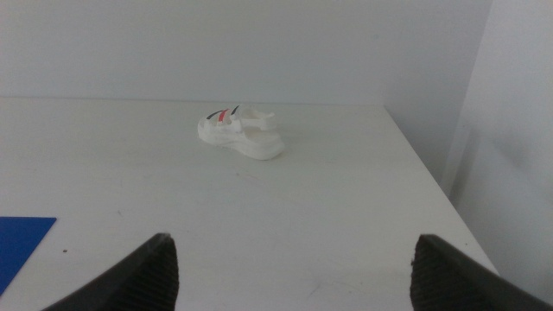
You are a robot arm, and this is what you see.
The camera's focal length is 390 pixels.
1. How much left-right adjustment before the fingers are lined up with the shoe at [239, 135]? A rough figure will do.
5 cm to the left.
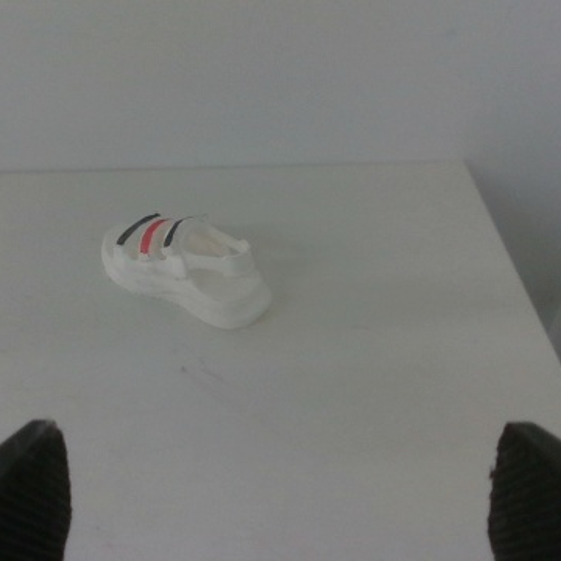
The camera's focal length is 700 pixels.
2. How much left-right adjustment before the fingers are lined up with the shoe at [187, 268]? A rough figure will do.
5 cm to the left.
